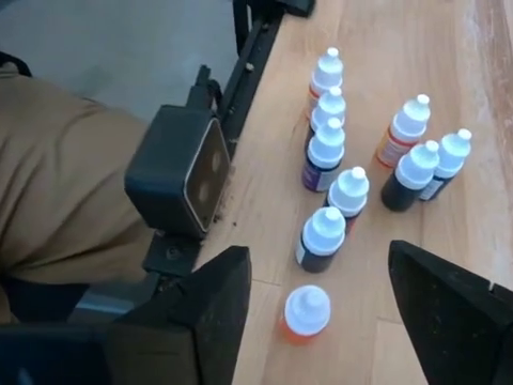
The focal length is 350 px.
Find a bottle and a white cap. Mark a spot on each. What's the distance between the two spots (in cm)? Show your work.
Bottle: at (455, 148), depth ≈ 16.7 cm
White cap: at (309, 304), depth ≈ 12.3 cm
Offset across the image ≈ 9.6 cm
Depth offset = 16.7 - 12.3 = 4.4 cm
Total distance = √(offset across the image² + depth offset²) = √(9.6² + 4.4²) = 10.6 cm
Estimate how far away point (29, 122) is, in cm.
47.3
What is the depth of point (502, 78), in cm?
26.0
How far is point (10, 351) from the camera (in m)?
0.035
